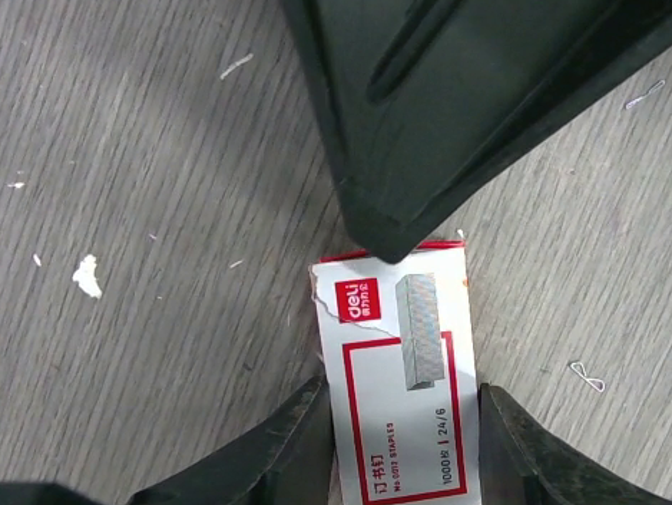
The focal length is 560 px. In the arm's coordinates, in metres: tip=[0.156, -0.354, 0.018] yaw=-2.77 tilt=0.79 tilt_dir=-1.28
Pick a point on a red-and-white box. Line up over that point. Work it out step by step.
Red-and-white box: at (393, 322)
Where the gripper would land: (403, 391)
Gap right in the picture ~ -0.004 m
Gap up in the picture ~ 0.020 m
Picture right, in the arm's axes = (cos(yaw), sin(yaw)) = (cos(-2.77), sin(-2.77)) = (-0.932, -0.363)
Picture up, in the arm's axes = (-sin(yaw), cos(yaw)) = (0.363, -0.932)
Move = gap right * picture right + gap up * picture up = -0.004 * (-0.932, -0.363) + 0.020 * (0.363, -0.932) = (0.011, -0.017) m
New position = tip + move = (0.156, -0.354) + (0.011, -0.017) = (0.167, -0.371) m
Distance to move = sqrt(0.011**2 + (-0.017)**2) = 0.02025 m
Lined up before moving (within 0.02 m)? 0.02025 >= 0.02, so no
